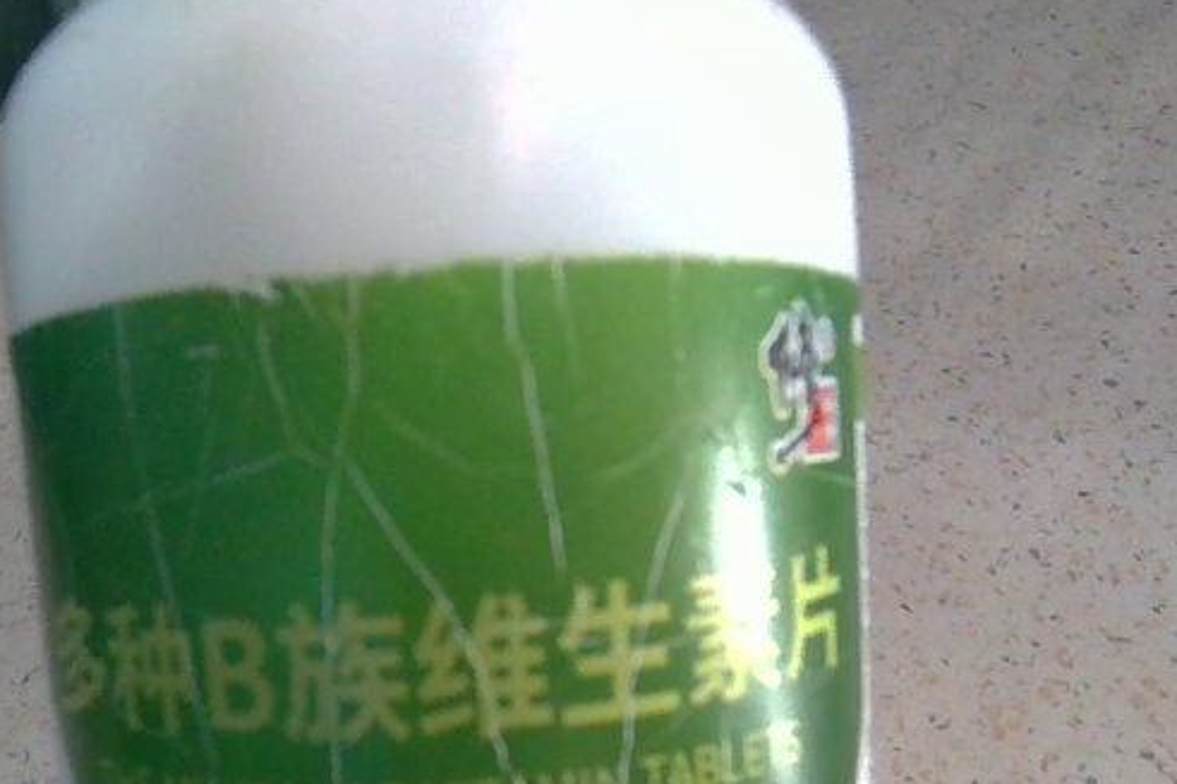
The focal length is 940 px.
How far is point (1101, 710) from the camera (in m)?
0.206
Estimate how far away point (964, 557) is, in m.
0.238
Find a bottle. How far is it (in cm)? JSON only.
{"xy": [435, 264], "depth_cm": 4.6}
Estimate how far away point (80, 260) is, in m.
0.050
